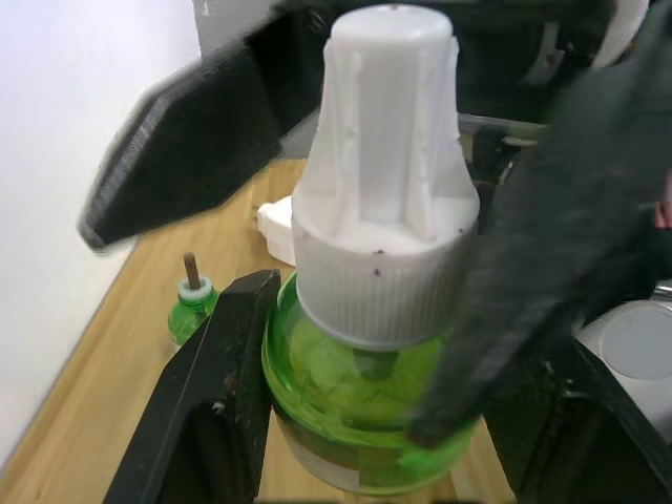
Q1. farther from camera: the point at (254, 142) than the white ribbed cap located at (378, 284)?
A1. Yep

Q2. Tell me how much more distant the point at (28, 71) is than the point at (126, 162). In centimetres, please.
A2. 20.6 cm

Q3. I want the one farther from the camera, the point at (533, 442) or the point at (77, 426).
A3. The point at (77, 426)

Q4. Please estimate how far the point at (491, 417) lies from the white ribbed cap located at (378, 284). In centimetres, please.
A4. 3.7 cm

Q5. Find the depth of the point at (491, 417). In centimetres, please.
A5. 7.2 cm

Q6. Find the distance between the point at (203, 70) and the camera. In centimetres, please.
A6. 7.5 cm

